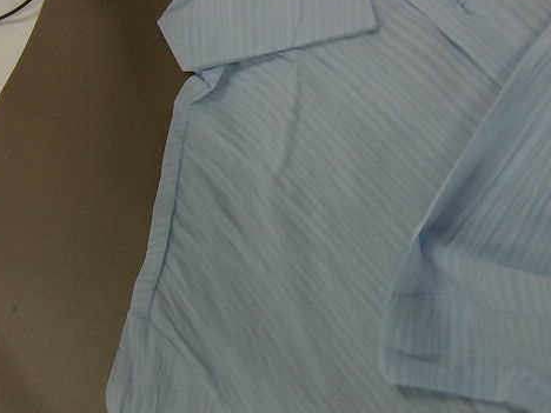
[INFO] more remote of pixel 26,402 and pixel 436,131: pixel 26,402
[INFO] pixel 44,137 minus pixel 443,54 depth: 12.8 cm
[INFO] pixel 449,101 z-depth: 26.7 cm
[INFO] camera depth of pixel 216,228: 32.8 cm
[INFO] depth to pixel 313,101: 30.0 cm
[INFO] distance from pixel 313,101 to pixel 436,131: 6.9 cm
